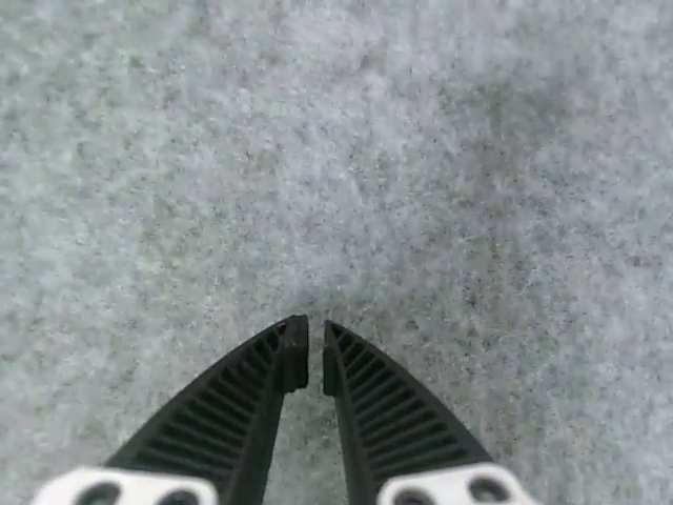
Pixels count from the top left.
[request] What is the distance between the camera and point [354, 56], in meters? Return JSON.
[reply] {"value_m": 0.152}
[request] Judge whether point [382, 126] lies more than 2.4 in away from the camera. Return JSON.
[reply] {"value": true}
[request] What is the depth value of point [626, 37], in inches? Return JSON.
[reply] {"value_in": 6.5}
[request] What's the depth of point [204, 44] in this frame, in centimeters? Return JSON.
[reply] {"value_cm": 14.6}
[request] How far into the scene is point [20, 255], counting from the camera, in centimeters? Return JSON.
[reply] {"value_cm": 13.3}
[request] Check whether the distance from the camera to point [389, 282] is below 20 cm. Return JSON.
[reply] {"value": true}
